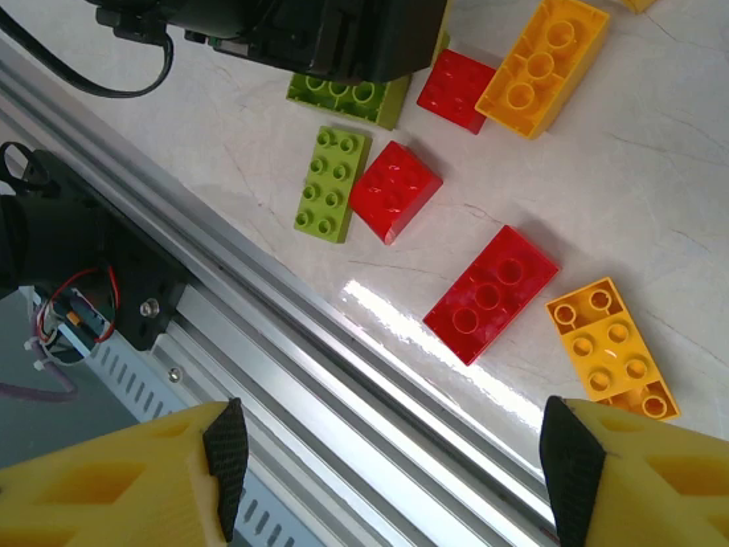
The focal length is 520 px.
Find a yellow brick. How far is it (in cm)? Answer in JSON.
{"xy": [544, 66], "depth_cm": 24.3}
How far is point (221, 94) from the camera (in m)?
0.351
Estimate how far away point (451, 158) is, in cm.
27.9
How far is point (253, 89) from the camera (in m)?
0.339
